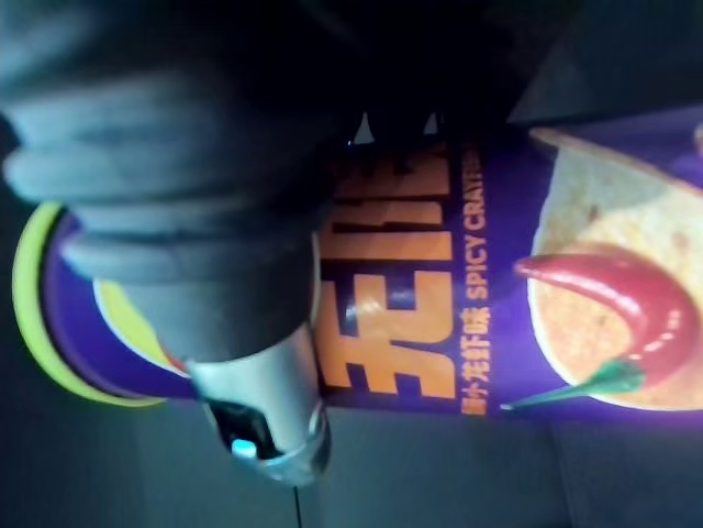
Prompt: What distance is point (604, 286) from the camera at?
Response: roughly 0.063 meters

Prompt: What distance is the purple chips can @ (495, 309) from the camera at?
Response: roughly 0.071 meters

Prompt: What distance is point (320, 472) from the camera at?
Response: roughly 0.088 meters

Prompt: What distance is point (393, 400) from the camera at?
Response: roughly 0.083 meters

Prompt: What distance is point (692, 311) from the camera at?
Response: roughly 0.060 meters

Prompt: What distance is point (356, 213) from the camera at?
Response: roughly 0.079 meters

